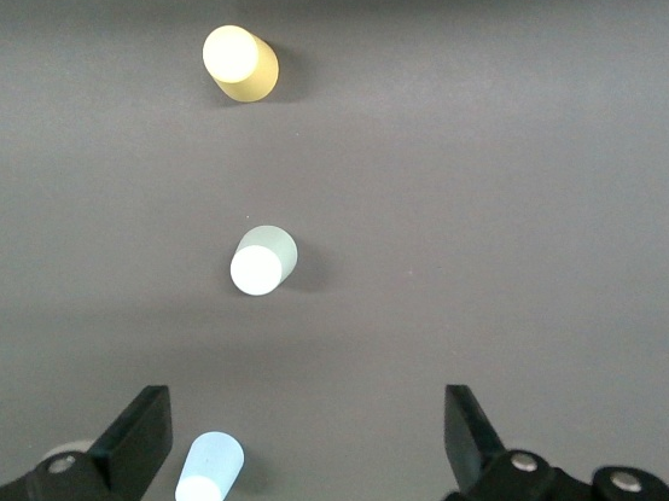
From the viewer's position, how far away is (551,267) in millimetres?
592

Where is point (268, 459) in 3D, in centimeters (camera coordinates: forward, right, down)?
(65.4, -9.2, 29.0)

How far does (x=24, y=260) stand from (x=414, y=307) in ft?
1.681

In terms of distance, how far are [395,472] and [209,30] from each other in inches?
24.58

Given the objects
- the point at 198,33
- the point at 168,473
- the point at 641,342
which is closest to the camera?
the point at 198,33

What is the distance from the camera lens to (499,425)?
63.7 centimetres

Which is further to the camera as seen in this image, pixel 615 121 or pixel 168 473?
pixel 168 473

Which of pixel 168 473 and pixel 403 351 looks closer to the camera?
pixel 403 351

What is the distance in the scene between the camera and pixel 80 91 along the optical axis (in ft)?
1.834

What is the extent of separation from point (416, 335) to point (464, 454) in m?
0.493

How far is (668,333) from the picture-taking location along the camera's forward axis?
607 mm

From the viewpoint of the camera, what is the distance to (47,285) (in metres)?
0.609

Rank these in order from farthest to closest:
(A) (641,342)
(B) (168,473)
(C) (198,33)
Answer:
(B) (168,473), (A) (641,342), (C) (198,33)

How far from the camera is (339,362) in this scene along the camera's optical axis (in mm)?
623

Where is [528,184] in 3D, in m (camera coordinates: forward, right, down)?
(0.572, 0.238, -0.082)

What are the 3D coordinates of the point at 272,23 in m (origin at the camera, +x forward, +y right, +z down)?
(0.540, -0.073, -0.268)

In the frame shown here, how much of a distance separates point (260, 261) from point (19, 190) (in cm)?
34.1

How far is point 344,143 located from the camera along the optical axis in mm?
566

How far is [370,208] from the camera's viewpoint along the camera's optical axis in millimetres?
582

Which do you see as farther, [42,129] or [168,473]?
[168,473]

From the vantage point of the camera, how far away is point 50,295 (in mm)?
612

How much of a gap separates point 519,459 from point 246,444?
609 mm

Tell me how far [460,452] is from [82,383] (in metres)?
0.643
